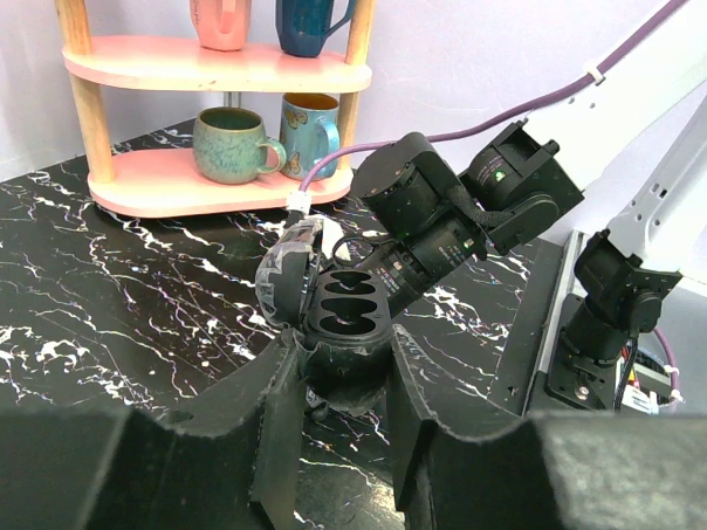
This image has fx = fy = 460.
The camera is separated from point x=28, y=248 by 53.6 cm.
Point x=268, y=363 appears at a camera distance of 10.3 cm.
Point x=322, y=42 sits 66.3 cm from the camera.
Point x=101, y=272 sits 52.4 cm from the camera.
Seen from the camera, point x=15, y=384 lies at a depth of 39.4 cm.
The depth of point x=68, y=111 minus the depth of point x=345, y=288 comes out to 54.1 cm.
The distance separating point x=345, y=288 and point x=68, y=111 is roughly 73.1 cm.
